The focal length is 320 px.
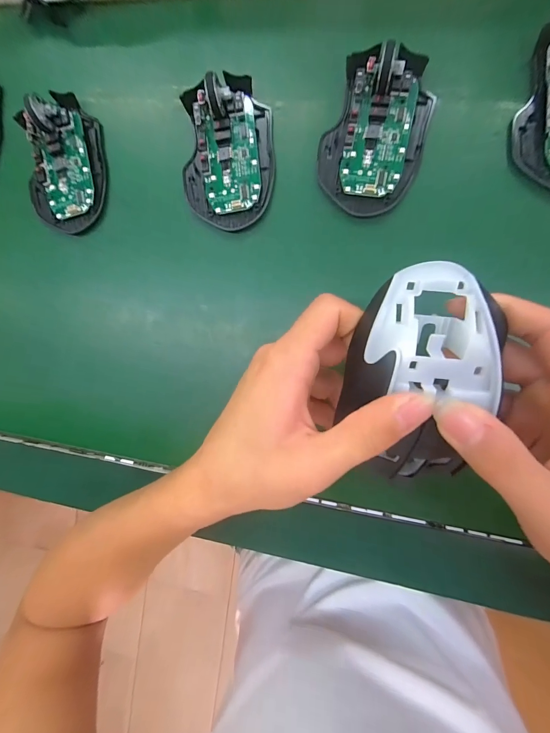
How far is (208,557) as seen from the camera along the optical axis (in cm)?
120.1

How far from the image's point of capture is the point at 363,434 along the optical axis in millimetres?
136

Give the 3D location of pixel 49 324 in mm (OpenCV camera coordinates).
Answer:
(-510, -95, 720)

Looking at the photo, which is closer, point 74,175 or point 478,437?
point 478,437

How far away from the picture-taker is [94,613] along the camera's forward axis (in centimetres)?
23.8

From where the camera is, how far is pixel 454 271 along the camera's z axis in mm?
149

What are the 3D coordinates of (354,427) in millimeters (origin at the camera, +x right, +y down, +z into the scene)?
(35, 27, 139)

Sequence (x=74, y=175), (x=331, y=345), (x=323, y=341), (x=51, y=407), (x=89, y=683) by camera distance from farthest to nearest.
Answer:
(x=51, y=407) → (x=74, y=175) → (x=89, y=683) → (x=331, y=345) → (x=323, y=341)

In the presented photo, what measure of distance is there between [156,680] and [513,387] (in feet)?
5.057

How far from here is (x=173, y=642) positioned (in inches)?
45.50

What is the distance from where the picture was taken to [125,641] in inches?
44.30

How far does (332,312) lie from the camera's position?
0.156m

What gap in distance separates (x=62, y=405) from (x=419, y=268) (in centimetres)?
86.6

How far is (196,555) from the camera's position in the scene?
1.191 metres

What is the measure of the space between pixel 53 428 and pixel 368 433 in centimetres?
86.2

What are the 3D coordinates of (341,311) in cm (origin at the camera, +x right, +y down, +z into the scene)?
(3.3, -2.7, 15.8)

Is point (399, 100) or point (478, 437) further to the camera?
point (399, 100)

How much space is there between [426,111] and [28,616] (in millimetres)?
476

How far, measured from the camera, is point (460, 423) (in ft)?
0.438

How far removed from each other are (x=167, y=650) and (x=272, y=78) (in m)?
1.589

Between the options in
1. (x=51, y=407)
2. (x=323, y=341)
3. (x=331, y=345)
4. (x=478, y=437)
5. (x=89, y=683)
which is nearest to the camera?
(x=478, y=437)

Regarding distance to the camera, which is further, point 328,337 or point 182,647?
point 182,647

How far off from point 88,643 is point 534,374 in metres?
0.345
